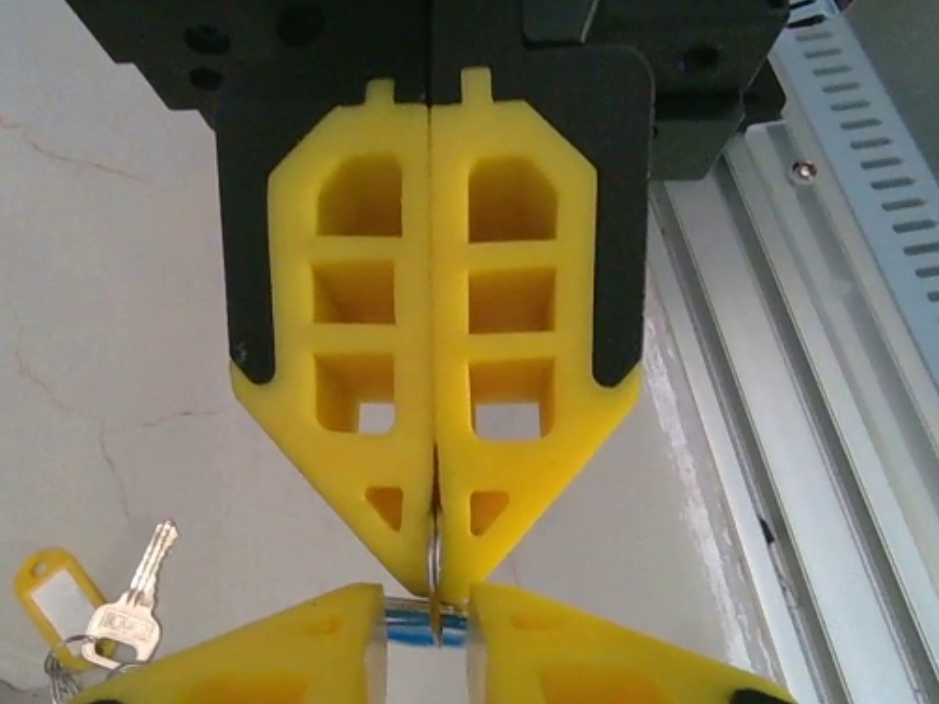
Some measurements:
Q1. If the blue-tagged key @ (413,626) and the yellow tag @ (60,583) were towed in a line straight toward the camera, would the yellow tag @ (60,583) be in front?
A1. No

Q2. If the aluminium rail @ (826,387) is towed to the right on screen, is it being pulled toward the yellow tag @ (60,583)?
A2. No

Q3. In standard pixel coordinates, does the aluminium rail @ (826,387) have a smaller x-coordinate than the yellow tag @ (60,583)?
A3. No

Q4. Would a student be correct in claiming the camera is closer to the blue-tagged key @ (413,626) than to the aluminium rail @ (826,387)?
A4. Yes

